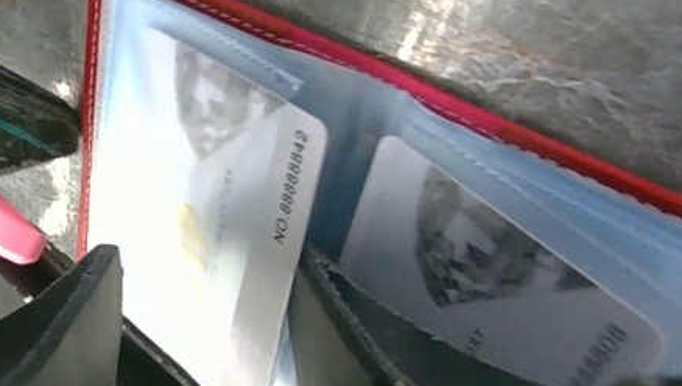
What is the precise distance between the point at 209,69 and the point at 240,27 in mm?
13

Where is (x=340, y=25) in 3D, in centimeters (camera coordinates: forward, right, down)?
(13.1, -0.1, -3.2)

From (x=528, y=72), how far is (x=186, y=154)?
7.1cm

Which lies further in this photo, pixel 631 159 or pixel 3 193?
pixel 3 193

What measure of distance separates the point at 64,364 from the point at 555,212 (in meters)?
0.08

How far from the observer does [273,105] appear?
12.8 cm

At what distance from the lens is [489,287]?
123 millimetres

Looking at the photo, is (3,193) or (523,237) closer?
(523,237)

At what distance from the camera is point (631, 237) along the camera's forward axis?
0.368 ft

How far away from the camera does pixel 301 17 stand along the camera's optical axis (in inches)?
5.28

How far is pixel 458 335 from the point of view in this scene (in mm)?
128

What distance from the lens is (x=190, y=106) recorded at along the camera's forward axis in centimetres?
14.1

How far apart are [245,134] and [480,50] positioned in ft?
0.15

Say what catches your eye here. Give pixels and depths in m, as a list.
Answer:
- credit card (226, 212): 0.143 m

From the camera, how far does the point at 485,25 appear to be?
0.12m

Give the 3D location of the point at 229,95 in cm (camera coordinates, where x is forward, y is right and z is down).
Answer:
(13.4, -2.3, -2.0)

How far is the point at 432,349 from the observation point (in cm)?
9.1

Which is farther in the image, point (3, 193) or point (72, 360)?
point (3, 193)
